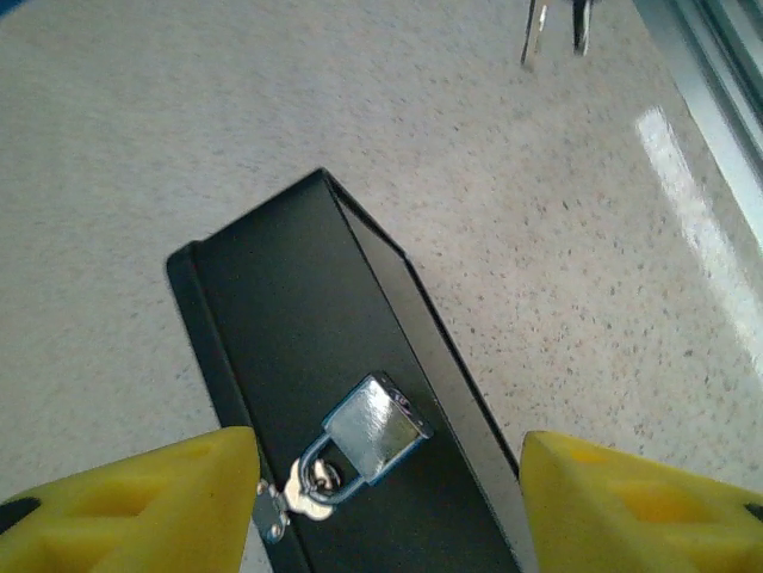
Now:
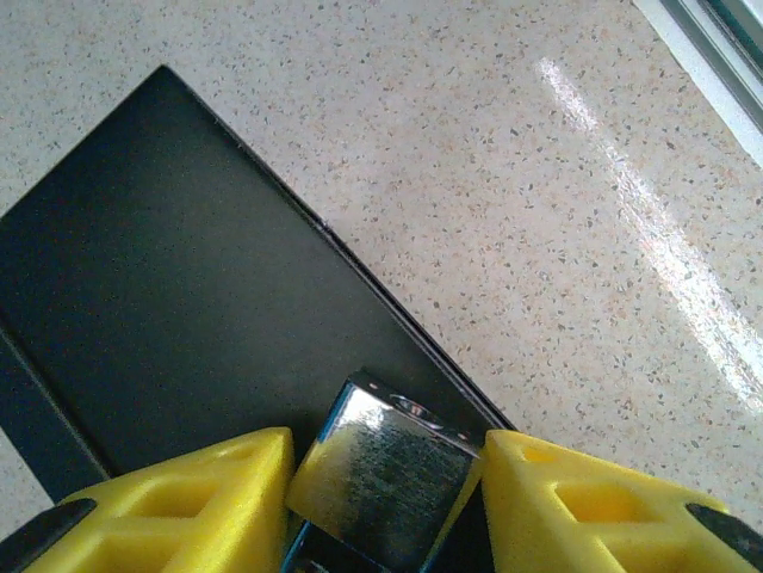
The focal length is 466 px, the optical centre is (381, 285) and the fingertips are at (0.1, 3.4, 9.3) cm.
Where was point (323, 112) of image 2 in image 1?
[418, 163]
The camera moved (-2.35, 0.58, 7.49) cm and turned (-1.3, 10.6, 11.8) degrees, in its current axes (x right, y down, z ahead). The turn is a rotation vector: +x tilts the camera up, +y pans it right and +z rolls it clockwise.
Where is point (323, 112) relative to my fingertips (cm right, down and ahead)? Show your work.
In image 1: (418, 163)
Lens distortion: small
Corrected for the turn = (418, 163) rotated by (1.3, -10.6, -11.8) degrees = (305, 155)
Disparity in y = 155 - 112 = 43 px
Pixels from centre = 155 - 285 = -130 px
Depth = (focal length * move down - pixels from centre * move ahead) / disparity = (466 * 0.58 - (-130) * 7.49) / 43 = (270.28 - (-973.7)) / 43 = 1243.98 / 43 = 28.9 cm
Right of the camera = (x - centre x) * depth / focal length = (323 - 381) * 28.9 / 466 = -3.6 cm
Down from the camera = (y - centre y) * depth / focal length = (112 - 285) * 28.9 / 466 = -10.7 cm
From the fingertips = (right, down, depth) - fingertips = (-3.6, -10.7, 28.9) - (0.1, 3.4, 9.3) = (-3.7, -14.1, 19.6) cm
If I closed now, would that point be between the fingertips? no
